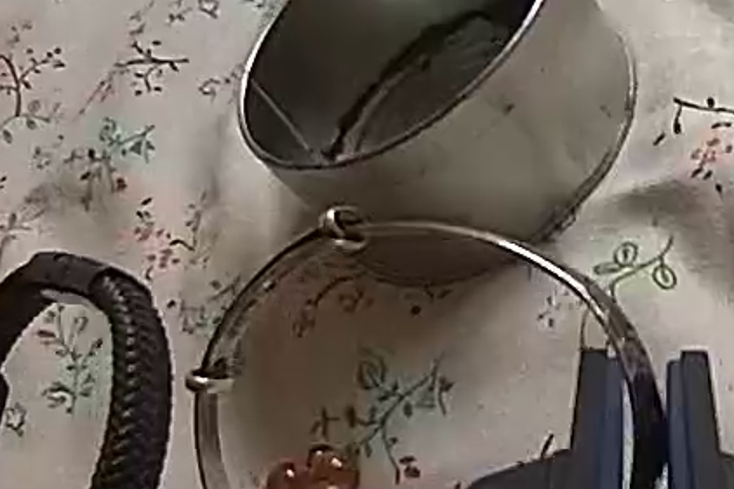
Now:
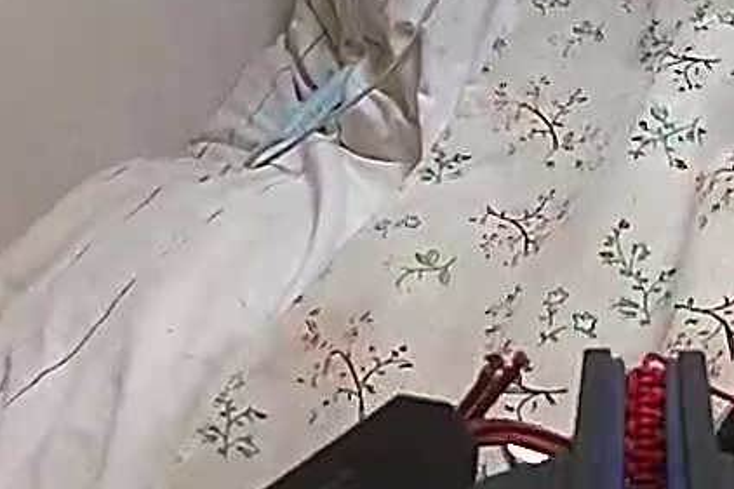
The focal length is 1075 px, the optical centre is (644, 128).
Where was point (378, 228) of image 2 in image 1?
out of view
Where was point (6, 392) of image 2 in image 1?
out of view
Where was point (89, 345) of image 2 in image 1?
out of view
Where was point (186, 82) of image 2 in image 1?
out of view
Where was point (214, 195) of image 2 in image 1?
out of view
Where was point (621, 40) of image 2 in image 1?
out of view
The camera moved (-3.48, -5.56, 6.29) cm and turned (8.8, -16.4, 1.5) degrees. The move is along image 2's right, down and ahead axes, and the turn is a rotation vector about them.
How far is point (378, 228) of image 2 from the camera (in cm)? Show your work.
Match in image 1: out of view, so can't triangulate
Depth ≈ 54.0 cm
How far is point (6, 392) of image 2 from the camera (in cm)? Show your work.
Match in image 1: out of view, so can't triangulate
Depth ≈ 49.6 cm
